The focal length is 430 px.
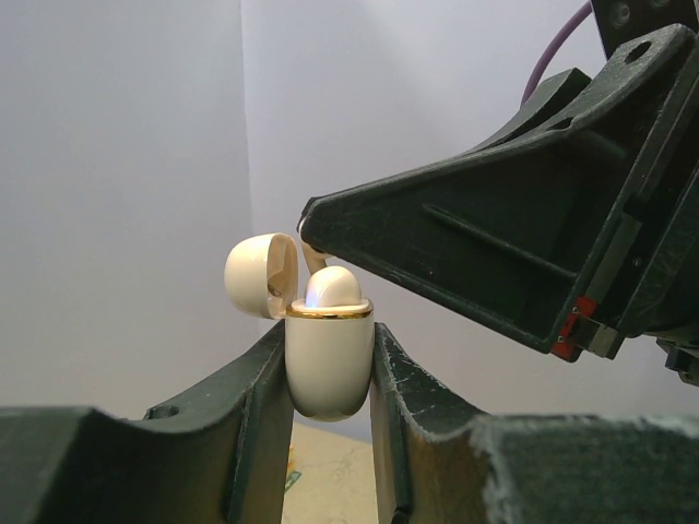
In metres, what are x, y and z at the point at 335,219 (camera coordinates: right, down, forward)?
(-0.006, -0.013, 0.125)

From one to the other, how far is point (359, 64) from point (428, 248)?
0.690 metres

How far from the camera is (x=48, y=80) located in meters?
0.548

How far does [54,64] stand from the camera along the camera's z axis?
1.810 ft

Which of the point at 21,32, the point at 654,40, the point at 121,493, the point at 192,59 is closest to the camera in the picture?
the point at 121,493

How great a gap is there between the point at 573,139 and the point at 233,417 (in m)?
0.114

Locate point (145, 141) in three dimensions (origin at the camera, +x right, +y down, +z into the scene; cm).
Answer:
(-33.7, -19.8, 67.5)

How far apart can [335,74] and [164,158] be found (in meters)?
0.330

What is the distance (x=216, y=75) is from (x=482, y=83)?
1.591ft

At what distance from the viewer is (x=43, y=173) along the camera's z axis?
1.808 feet

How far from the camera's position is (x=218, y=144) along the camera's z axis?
81.2 cm

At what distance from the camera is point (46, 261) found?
0.563m

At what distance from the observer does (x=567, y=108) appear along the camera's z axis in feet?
0.431

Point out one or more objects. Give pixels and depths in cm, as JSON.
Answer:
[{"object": "charging case", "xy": [329, 361], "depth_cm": 10.2}]

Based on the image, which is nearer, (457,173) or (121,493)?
(121,493)

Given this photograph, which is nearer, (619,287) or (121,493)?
(121,493)

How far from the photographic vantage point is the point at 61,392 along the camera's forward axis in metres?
0.591

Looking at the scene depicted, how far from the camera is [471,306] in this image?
0.420ft
